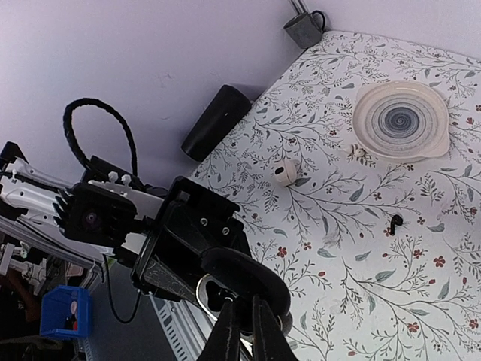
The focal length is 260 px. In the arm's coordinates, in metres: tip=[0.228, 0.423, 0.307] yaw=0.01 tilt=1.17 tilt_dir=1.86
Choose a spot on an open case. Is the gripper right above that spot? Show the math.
Open case: at (248, 280)
Where the gripper would land: (360, 322)
Offset right in the picture ≈ -0.004 m
Offset up in the picture ≈ 0.015 m
Picture right, in the arm's axes = (cos(yaw), sin(yaw)) = (cos(0.01), sin(0.01)) = (1.000, 0.010)
Picture up, in the arm's axes = (-sin(yaw), cos(yaw)) = (-0.010, 1.000)
Move = offset right * picture right + offset up * picture up = -0.004 * (1.000, 0.010) + 0.015 * (-0.010, 1.000) = (-0.004, 0.015) m
Goal = tip + move = (0.228, 0.423) + (-0.004, 0.015) = (0.224, 0.438) m
Length of the move = sqrt((-0.004)^2 + 0.015^2) = 0.016 m
Lined up (within 0.02 m)? 0.016 < 0.02, so yes
